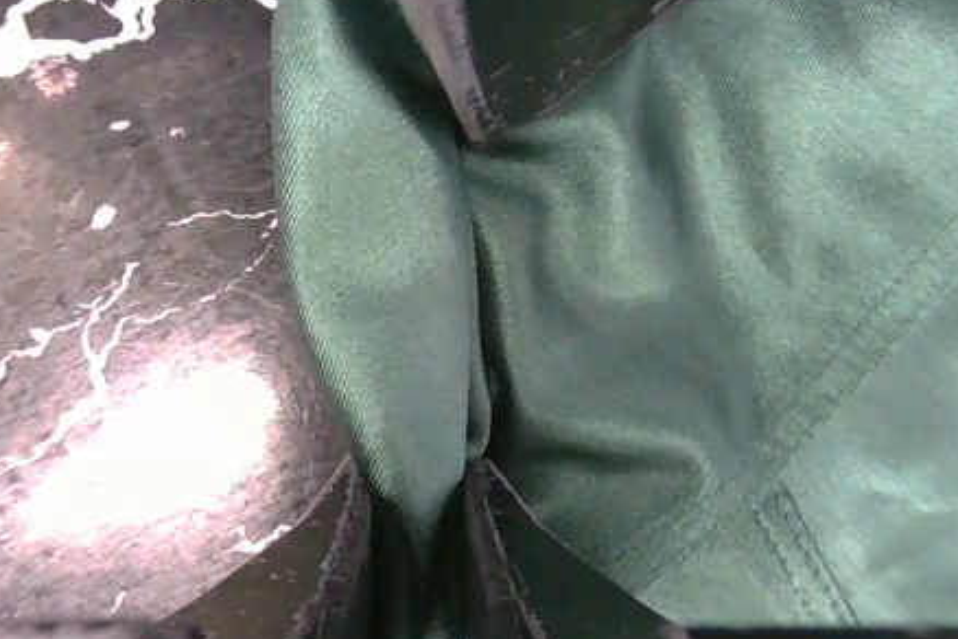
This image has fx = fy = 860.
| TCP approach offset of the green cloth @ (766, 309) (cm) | 2.1 |
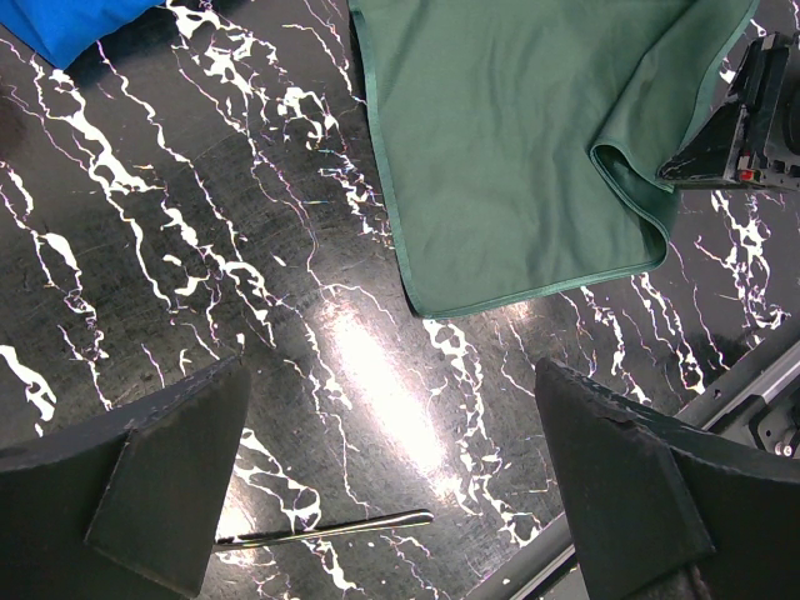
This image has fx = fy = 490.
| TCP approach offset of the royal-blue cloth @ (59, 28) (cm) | 21.9 |
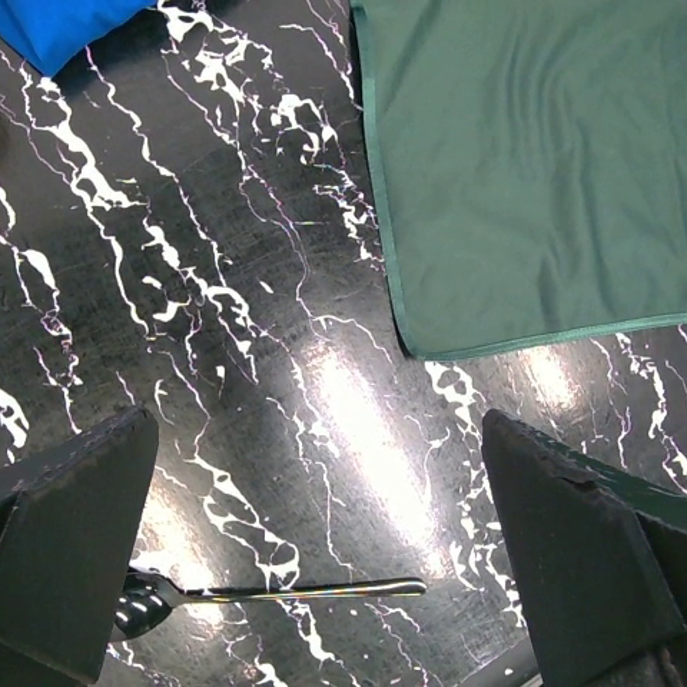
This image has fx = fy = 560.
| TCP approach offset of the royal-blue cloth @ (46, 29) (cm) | 24.5 |
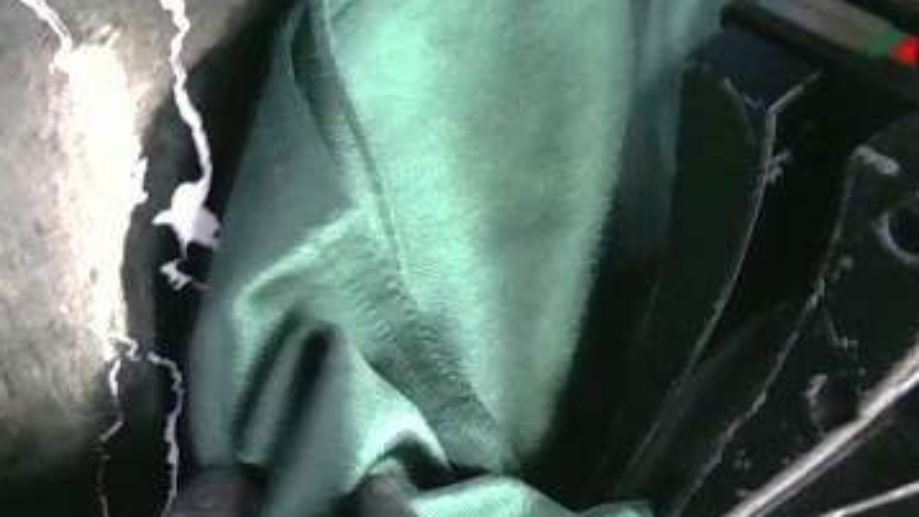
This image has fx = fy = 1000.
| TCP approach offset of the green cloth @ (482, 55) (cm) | 6.9 |
